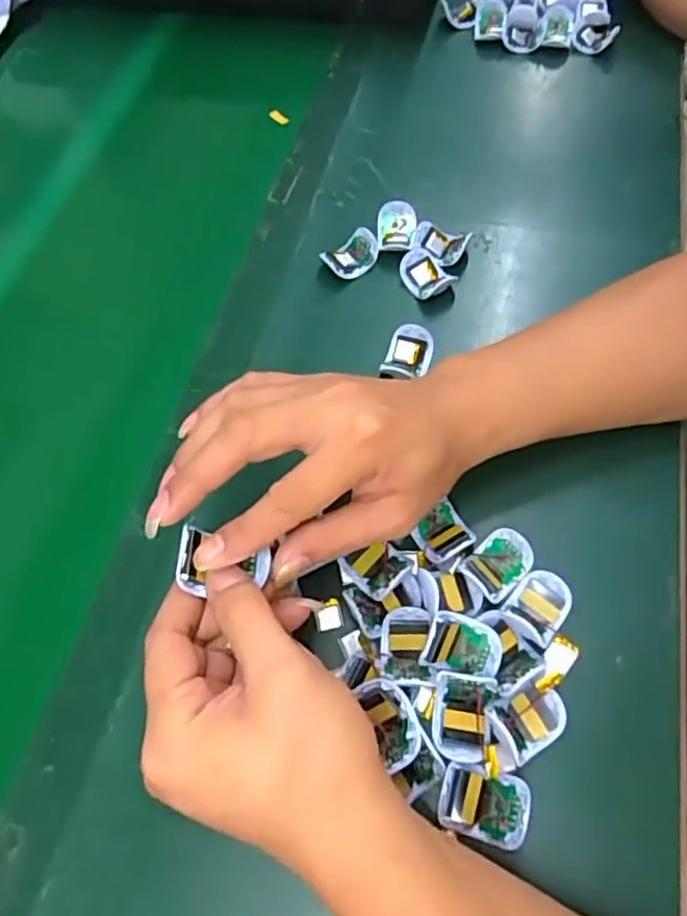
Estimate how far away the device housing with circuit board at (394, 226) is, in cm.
50.5
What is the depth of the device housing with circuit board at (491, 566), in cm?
36.8
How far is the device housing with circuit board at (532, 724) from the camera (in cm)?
32.8
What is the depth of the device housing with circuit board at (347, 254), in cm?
49.8
